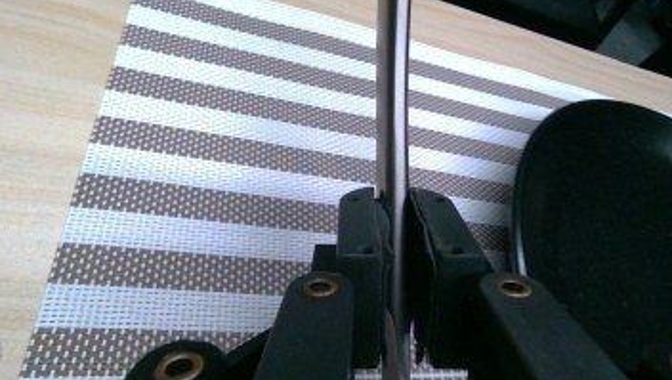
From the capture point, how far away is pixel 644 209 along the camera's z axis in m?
0.186

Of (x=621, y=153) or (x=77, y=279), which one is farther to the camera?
(x=621, y=153)

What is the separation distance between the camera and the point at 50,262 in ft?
0.368

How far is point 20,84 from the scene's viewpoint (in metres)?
0.136

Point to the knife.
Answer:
(390, 90)

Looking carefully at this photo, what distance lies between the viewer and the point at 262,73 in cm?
17.0

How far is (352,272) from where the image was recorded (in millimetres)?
77

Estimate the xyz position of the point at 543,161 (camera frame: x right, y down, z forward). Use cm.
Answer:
(8.4, -1.2, 16.4)

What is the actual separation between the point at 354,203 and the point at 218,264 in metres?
0.051

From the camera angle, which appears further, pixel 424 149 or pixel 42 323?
pixel 424 149

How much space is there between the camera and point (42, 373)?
0.099 meters

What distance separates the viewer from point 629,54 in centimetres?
175.2

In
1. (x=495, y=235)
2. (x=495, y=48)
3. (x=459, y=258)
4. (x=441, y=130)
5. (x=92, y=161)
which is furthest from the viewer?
(x=495, y=48)

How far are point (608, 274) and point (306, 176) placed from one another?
5.05 inches

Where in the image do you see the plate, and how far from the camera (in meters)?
(644, 243), 0.177 meters

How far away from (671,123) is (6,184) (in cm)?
27.6

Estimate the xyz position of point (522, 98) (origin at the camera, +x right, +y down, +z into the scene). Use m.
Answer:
(0.101, -0.050, 0.220)

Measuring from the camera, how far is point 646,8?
2035 millimetres

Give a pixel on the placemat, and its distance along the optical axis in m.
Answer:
(222, 167), 0.142 m

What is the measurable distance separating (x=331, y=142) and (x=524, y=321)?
0.112 meters
